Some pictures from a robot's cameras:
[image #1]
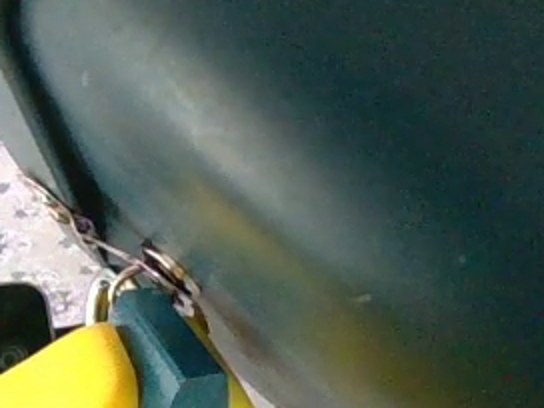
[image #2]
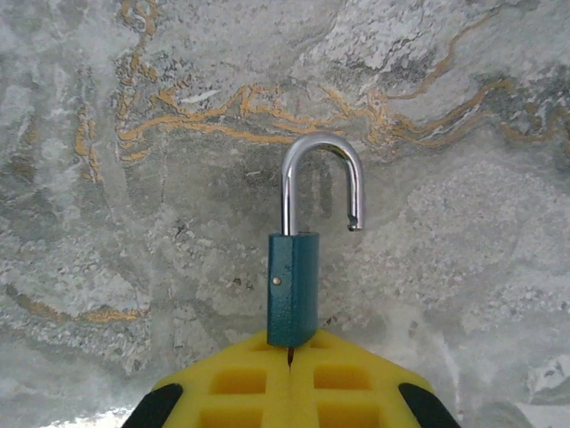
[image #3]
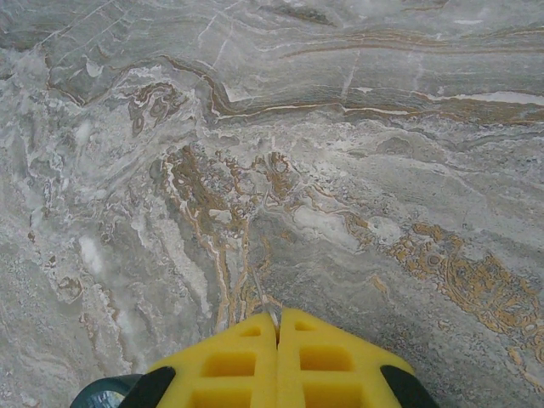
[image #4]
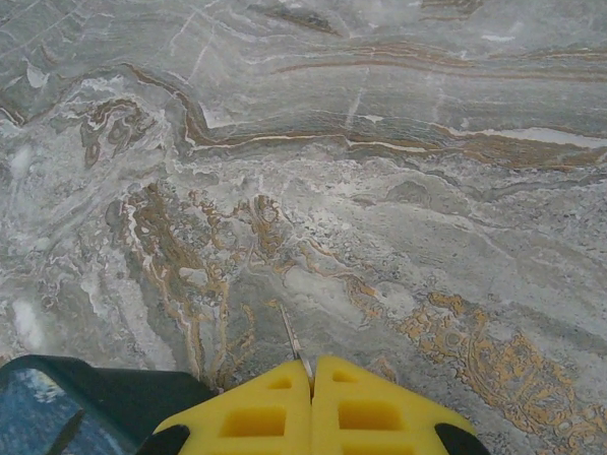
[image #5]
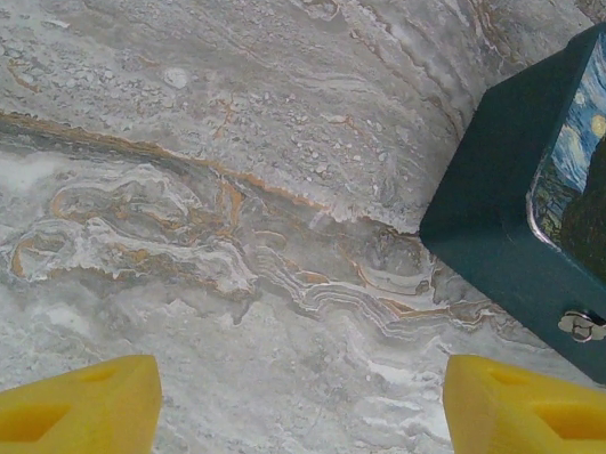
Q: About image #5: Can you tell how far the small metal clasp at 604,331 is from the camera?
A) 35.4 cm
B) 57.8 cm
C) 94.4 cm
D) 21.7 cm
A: D
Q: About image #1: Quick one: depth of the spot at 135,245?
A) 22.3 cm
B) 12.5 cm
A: B
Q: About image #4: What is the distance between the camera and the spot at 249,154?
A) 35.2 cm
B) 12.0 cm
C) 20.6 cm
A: C
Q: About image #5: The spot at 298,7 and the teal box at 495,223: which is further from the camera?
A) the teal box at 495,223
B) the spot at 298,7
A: B
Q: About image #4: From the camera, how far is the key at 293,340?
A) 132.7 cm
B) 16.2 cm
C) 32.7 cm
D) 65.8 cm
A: B
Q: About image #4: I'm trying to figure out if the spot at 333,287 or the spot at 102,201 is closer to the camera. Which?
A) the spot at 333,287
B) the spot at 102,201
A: A
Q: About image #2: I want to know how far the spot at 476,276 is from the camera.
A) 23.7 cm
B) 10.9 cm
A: B
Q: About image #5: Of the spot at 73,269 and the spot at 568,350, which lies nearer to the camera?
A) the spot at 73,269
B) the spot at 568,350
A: A
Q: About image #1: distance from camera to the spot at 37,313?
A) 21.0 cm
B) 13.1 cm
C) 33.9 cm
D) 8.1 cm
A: A
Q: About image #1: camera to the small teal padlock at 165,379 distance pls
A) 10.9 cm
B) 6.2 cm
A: A
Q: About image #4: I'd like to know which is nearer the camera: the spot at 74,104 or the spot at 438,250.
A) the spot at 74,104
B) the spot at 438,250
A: B
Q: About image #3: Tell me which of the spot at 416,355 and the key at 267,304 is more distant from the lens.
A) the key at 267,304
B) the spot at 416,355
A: A
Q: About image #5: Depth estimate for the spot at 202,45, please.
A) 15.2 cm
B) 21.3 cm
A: B
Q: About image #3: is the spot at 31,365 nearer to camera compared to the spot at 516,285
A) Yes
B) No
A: B
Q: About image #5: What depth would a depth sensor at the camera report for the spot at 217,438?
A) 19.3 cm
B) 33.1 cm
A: A
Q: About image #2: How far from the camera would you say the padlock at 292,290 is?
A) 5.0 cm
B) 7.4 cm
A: B
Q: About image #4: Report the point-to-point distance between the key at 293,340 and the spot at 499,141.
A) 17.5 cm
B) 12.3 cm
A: B
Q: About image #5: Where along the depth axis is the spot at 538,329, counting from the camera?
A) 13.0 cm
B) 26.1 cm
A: B
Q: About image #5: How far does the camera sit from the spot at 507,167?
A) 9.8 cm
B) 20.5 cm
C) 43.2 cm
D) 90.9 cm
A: B
